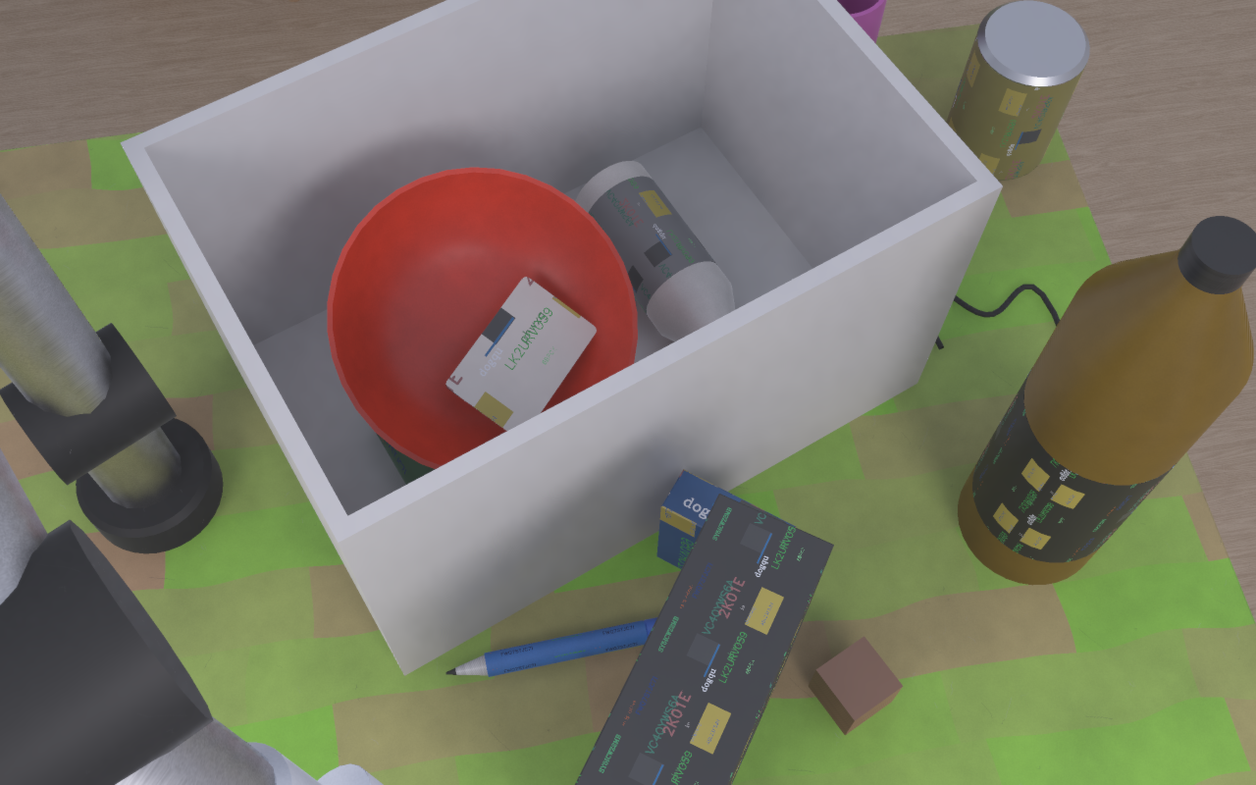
The card @ (521, 356) sits 0.785 m from the camera.
From point (667, 499) to the can @ (1018, 84) it is 0.366 m.
The distance between the lens and point (1070, 135) is 2.095 m.
